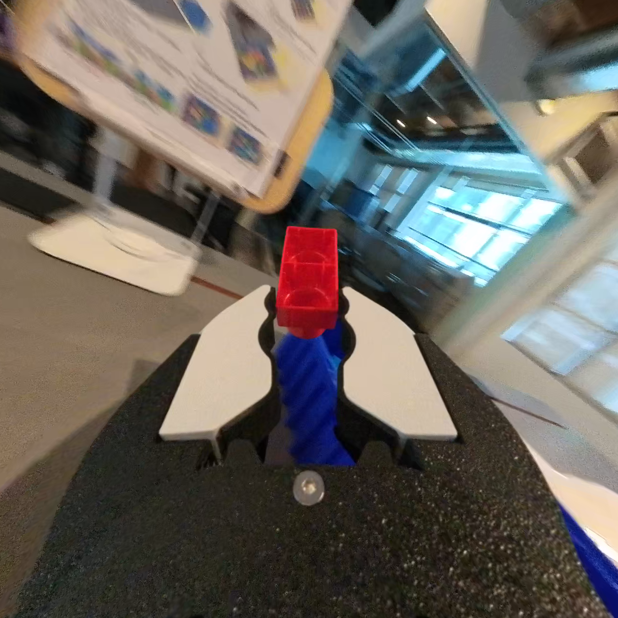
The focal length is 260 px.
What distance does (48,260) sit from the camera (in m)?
0.30

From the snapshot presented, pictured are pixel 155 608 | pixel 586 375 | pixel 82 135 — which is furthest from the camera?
pixel 586 375

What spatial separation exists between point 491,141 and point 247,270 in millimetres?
4753

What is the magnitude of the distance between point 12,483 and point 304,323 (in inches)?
7.65

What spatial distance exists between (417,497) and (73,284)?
379mm

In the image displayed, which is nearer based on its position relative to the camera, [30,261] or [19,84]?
[30,261]

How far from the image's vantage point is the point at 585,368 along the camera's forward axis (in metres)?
2.88

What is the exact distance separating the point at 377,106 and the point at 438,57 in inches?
64.65

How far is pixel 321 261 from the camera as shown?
0.15m

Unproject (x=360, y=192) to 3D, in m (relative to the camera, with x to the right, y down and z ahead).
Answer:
(0.990, -2.215, 4.937)

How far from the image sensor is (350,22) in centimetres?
280.6

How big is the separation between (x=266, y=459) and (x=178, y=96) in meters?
0.45

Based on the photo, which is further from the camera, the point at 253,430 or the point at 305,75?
the point at 305,75

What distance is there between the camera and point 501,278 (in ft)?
11.84

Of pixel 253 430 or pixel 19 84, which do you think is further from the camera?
pixel 19 84

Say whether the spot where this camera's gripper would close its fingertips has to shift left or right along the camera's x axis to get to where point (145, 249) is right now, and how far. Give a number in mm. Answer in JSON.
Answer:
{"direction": "left", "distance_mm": 256}

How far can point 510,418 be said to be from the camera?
788 millimetres

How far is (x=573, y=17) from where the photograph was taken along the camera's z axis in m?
2.09

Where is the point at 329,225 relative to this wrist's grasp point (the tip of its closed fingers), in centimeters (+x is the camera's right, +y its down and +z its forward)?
(31.1, -126.2, 378.9)

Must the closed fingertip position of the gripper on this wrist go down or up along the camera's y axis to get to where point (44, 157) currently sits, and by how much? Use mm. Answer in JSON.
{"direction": "up", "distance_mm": 959}

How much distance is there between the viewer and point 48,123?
154.4 cm

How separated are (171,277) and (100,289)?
101 millimetres

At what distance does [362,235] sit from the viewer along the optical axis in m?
4.04

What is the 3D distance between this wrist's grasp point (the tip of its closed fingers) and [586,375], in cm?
415.4

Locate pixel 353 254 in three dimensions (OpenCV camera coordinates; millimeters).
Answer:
(639, -784, 3746)

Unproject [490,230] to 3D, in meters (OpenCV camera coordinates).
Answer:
(3.082, -1.332, 4.405)

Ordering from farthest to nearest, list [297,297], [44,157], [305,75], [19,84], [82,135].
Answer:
[44,157] → [82,135] → [19,84] → [305,75] → [297,297]
